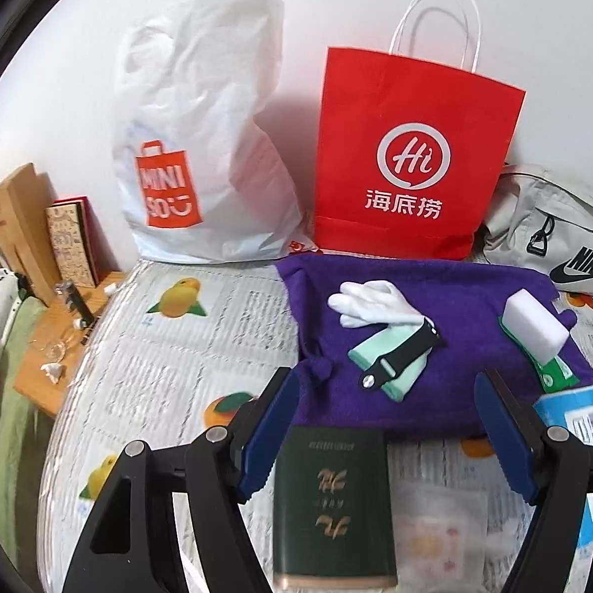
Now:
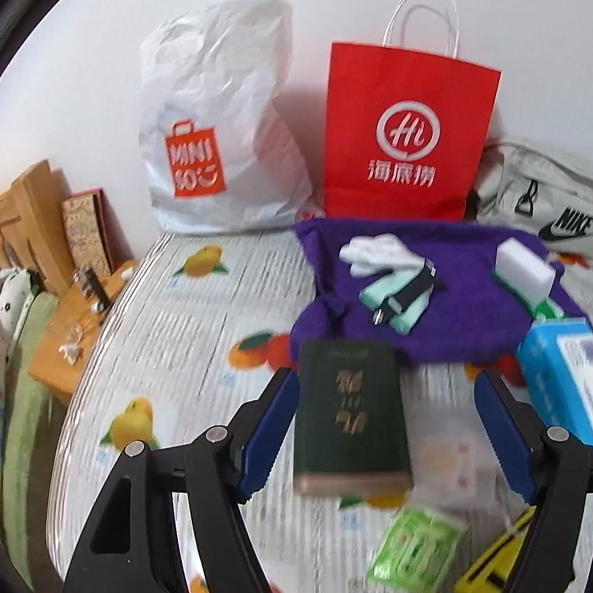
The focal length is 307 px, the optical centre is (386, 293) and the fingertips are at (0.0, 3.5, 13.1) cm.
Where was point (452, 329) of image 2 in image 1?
[451, 393]
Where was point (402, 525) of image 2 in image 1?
out of view
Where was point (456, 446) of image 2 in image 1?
[445, 529]
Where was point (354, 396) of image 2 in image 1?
[336, 496]
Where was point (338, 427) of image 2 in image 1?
[319, 528]
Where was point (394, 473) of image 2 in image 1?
[376, 577]
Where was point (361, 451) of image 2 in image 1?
[342, 555]
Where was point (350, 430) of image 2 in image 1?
[332, 534]
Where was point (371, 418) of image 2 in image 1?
[354, 521]
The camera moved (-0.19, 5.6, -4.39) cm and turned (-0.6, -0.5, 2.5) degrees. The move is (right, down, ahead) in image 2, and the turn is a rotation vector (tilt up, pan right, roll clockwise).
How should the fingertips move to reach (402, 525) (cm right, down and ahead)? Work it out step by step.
In image 1: out of view, so can't triangulate
Depth ≈ 17.6 cm
Right of the camera ≈ 1.1 cm
Down from the camera ≈ 16.9 cm
From the fingertips = (right, down, depth) - fingertips = (1.1, 16.9, 17.6) - (0.0, 3.5, 13.1) = (1.1, 13.4, 4.5) cm
Between the fingers? no
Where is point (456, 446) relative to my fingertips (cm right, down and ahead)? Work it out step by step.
In image 1: (445, 529)
Lens distortion: too large to triangulate
Depth ≈ 23.9 cm
Right of the camera ≈ 6.1 cm
Down from the camera ≈ 13.3 cm
From the fingertips = (right, down, depth) - fingertips = (6.1, 13.3, 23.9) - (0.0, 3.5, 13.1) = (6.1, 9.8, 10.8) cm
Between the fingers? no
